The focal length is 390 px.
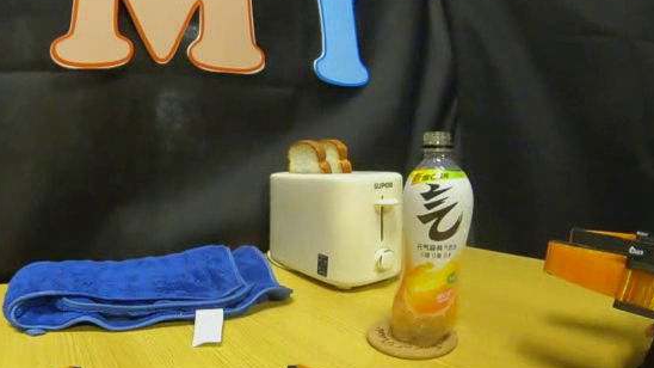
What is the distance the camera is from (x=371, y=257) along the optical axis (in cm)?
48.3

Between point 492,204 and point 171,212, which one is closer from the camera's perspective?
point 171,212

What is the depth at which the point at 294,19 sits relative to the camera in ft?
2.008

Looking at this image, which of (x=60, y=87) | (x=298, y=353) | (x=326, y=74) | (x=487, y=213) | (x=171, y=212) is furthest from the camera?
(x=487, y=213)

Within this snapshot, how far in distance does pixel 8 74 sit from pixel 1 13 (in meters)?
0.103

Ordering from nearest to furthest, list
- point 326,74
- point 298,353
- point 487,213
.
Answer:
point 298,353
point 326,74
point 487,213

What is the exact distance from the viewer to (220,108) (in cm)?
54.2

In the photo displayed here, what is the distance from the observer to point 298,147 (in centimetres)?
54.4

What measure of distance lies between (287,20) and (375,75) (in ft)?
0.737

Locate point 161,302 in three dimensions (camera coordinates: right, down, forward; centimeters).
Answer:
(-16.5, 14.2, 35.1)

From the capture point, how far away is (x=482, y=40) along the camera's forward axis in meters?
0.844

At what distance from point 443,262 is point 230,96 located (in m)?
0.407

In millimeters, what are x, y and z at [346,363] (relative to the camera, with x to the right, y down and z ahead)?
(28, 165, 288)

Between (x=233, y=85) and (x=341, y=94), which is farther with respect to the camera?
(x=341, y=94)

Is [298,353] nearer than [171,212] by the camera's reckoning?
Yes

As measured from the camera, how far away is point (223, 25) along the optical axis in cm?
52.0

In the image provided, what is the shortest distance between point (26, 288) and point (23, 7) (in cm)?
41.6

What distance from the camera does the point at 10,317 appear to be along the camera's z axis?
0.841 feet

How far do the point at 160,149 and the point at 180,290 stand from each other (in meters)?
0.232

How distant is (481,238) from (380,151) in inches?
14.37

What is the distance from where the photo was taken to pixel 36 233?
1.322ft

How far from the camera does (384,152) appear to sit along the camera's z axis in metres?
0.765

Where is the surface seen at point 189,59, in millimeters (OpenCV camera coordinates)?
(-183, -206, 494)
